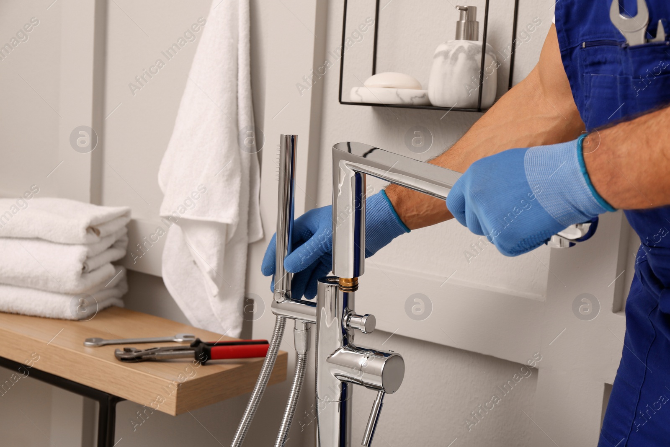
### Longest side of the white bar soap located at 392,81 — how long? I need it in meters. Format: JSON
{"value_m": 0.08}

### How wide is the soap dispenser located at 463,68 where the fingers would close on it? I need it in meters. Format: JSON
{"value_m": 0.09}

### Grasp planning: width of the blue work glove located at 526,195? I need it in meters. Format: JSON
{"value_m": 0.11}

### the blue work glove located at 526,195 vs the soap dish located at 389,96, which is further away
Format: JSON
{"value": "soap dish"}

### Can you estimate how long the soap dispenser located at 463,68 is? I need it in meters. Format: JSON
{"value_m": 0.15}

